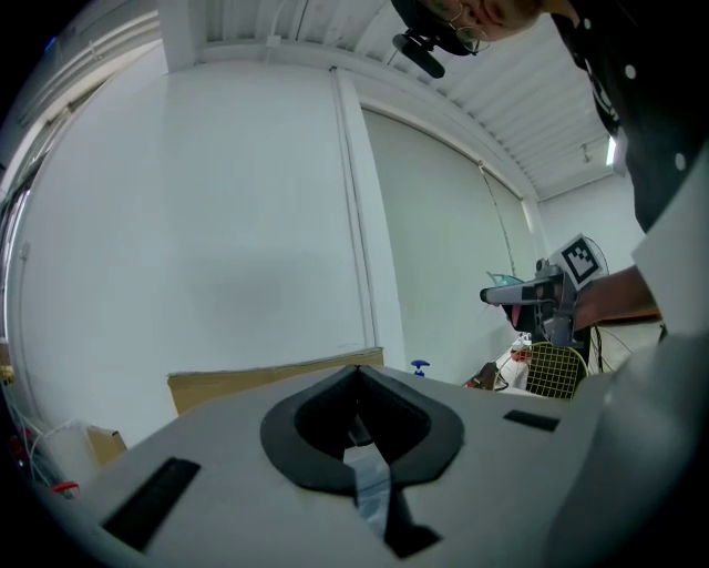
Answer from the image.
Subtracting the depth of point 208,203 from that of point 502,257 gives 100.8 centimeters.
The distance between the lens and point 463,145 is 139.3 centimeters.
Seen from the camera, point 321,131 lies at a depth of 58.2 centimeters.
The image puts point 217,269 at a depth of 39.0 centimeters.
The distance separating point 217,269 and point 321,131 is roughly 70.0 centimeters.
Along the camera's viewing axis, point 441,150 is 124.3 centimeters out.
Point 316,198 has a depth from the camera of 52.9 centimeters.
The segment joining point 502,257 and point 316,198 has a length of 188.0 centimeters.
